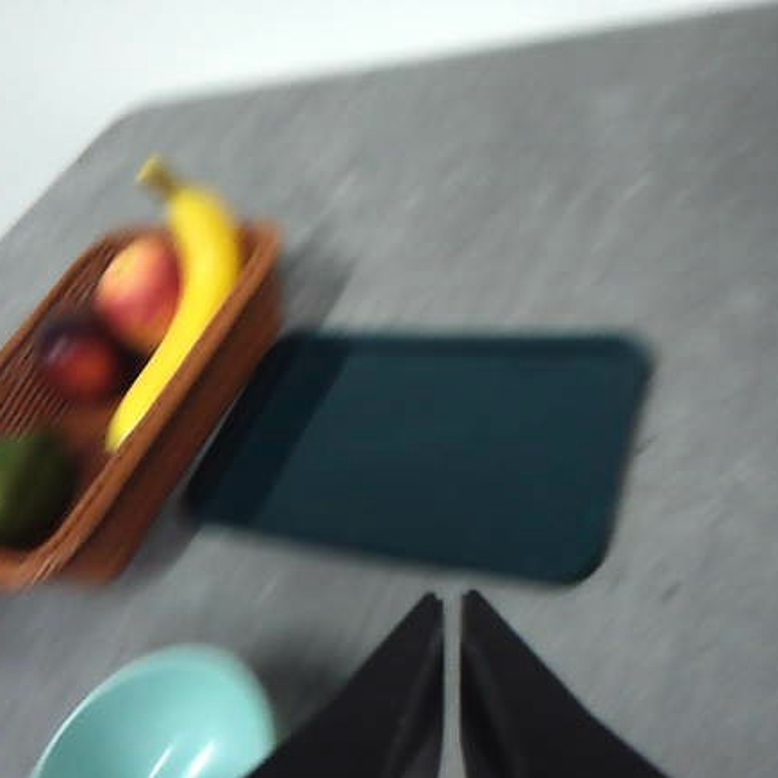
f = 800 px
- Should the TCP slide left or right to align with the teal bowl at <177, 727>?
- To reach the teal bowl at <177, 727>, the hand has to go left.
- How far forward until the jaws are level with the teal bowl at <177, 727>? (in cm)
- Projected onto the approach axis, the distance from the fingertips to the teal bowl at <177, 727> comes to 20.5 centimetres.
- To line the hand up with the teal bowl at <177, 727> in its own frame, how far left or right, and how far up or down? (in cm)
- The sideways and vertical offset from the gripper's axis to the teal bowl at <177, 727> is 13.0 centimetres left and 20.3 centimetres down.
